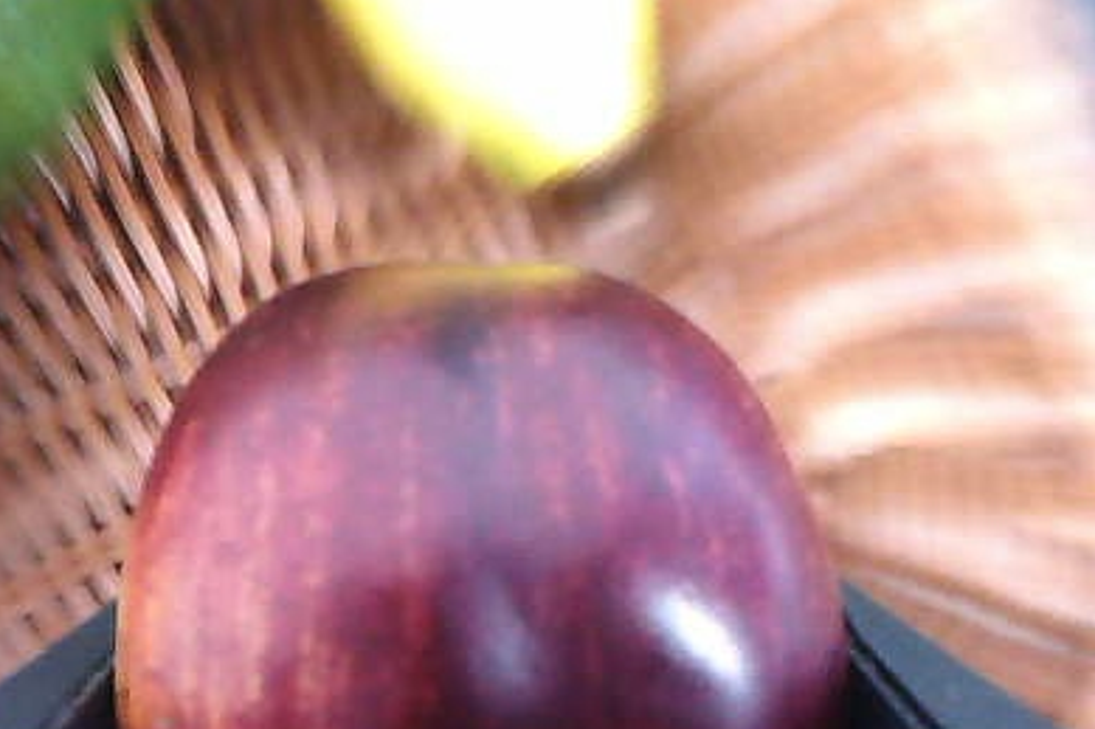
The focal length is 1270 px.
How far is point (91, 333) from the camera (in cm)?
18.9
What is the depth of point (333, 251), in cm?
19.3
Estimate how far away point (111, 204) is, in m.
0.19
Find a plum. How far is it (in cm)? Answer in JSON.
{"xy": [482, 626], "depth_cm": 8.7}
